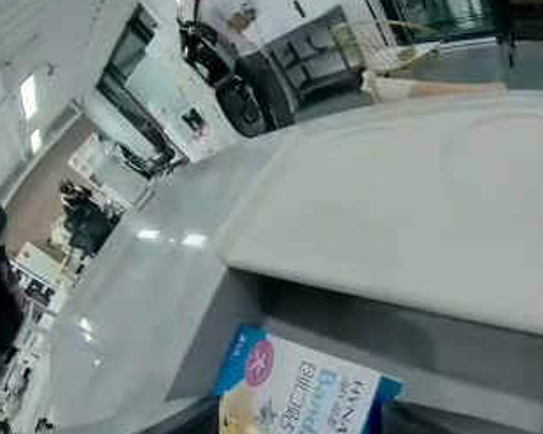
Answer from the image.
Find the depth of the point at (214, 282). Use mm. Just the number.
184

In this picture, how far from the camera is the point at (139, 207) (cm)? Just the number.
82.2

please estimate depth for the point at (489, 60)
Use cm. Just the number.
152.0

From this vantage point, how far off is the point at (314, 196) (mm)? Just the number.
171

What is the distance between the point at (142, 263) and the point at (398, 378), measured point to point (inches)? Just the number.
19.2

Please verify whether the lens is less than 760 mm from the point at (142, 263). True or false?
true

